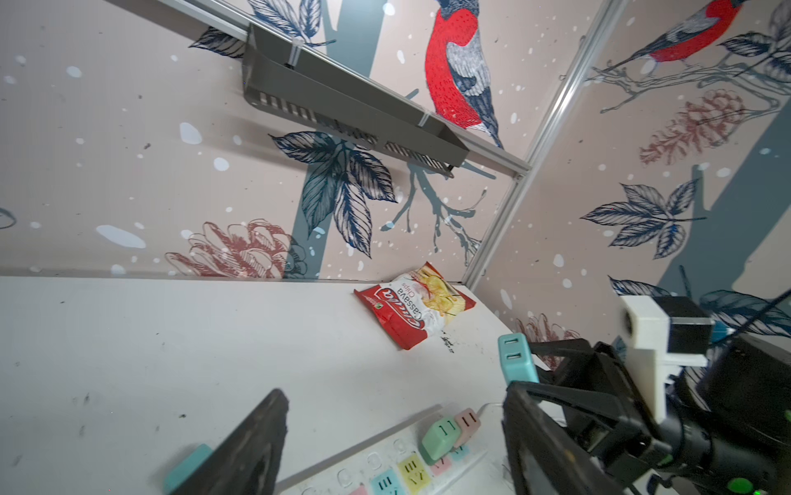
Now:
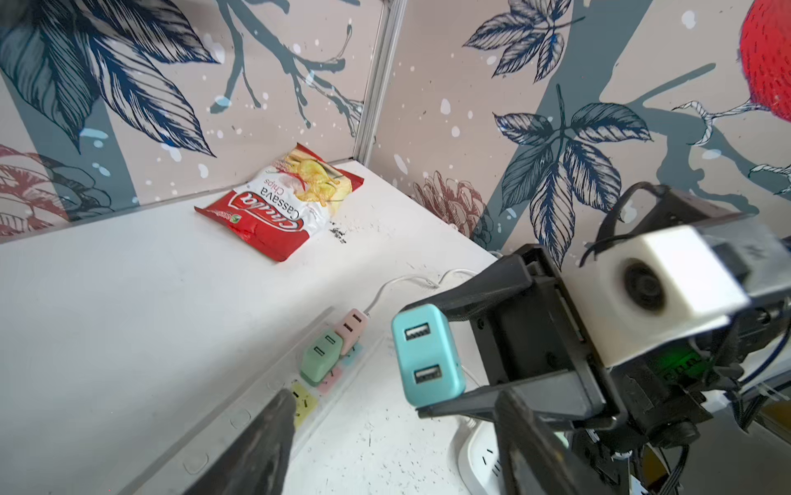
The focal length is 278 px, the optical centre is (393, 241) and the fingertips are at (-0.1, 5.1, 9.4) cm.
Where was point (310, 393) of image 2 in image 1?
[425, 469]
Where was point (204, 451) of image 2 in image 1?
[350, 473]
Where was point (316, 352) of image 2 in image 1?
[441, 429]
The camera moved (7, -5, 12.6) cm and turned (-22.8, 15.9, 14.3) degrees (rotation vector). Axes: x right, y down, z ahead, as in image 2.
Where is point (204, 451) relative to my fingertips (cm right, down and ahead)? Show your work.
Match in image 1: (350, 473)
Lens distortion: small
With the camera's turn undone = (350, 473) rotated by (22.8, -15.9, -14.3) degrees = (322, 344)
Shift in x = 322 - 204 = 118 px
Pixels from centre = 322 - 393 = -71 px
Depth = (focal length * move right - pixels from centre * move ahead) / shift = (278 * 7 - (-71) * 12.6) / 118 = (1946 - (-894.6)) / 118 = 2840.6 / 118 = 24.1 cm
Right of the camera ~ -16.5 cm
Down from the camera ~ 17.1 cm
Offset = (right, down, depth) - fingertips = (-16.5, 17.1, 24.1) - (-0.1, 5.1, 9.4) = (-16.4, 12.0, 14.7) cm
Is that point where the fingertips would close? no
